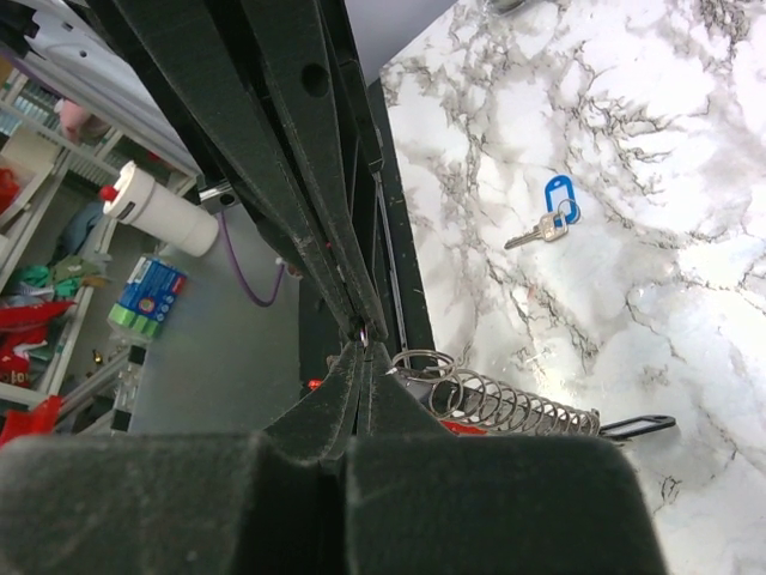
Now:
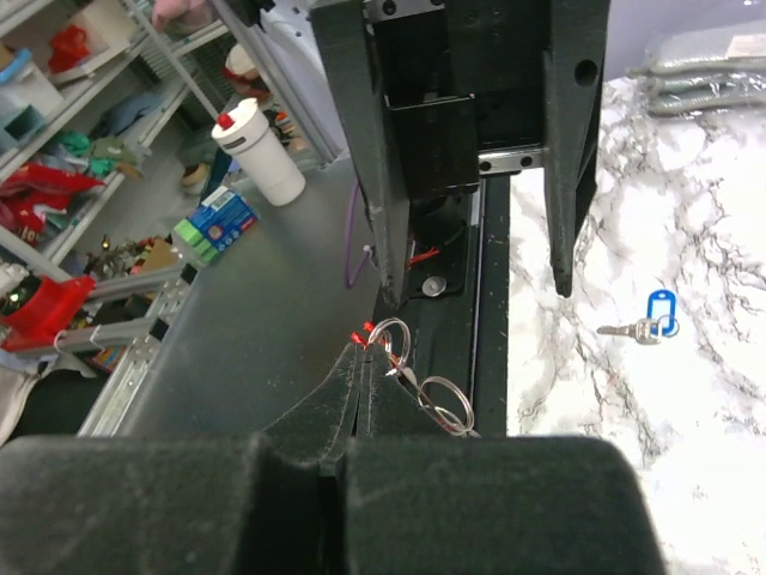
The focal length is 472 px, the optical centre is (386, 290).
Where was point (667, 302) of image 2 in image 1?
[563, 188]
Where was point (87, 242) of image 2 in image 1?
[81, 363]
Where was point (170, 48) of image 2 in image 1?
[93, 153]
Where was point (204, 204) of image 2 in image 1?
[129, 282]
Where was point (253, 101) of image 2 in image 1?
[130, 164]
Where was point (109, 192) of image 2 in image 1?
[83, 308]
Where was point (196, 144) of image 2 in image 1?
hidden
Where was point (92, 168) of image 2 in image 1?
[59, 292]
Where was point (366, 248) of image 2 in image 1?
[279, 261]
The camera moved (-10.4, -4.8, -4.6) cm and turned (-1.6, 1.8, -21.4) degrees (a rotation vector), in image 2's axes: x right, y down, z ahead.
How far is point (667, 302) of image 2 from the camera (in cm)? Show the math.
In image 1: (563, 188)
Lens distortion: small
Without the rotation = (563, 188) rotated by (1.6, -1.8, 21.4) degrees = (574, 244)
Disparity in x = 574 - 667 = -93 px
Pixels from centre = 574 - 386 = 188 px
Depth = (focal length * move right - pixels from centre * move ahead) / disparity = (472 * (-10.4) - 188 * (-4.6)) / (-93) = (-4908.8 - (-864.8)) / (-93) = -4044 / (-93) = 43.5 cm
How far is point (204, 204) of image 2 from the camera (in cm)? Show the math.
In image 1: (129, 282)
Lens distortion: small
Without the rotation = (129, 282) rotated by (1.6, -1.8, 21.4) degrees = (132, 171)
Disparity in x = 132 - 204 = -72 px
Pixels from centre = 132 - 386 = -254 px
Depth = (focal length * move right - pixels from centre * move ahead) / disparity = (472 * (-10.4) - (-254) * (-4.6)) / (-72) = (-4908.8 - 1168.4) / (-72) = -6077.2 / (-72) = 84.4 cm
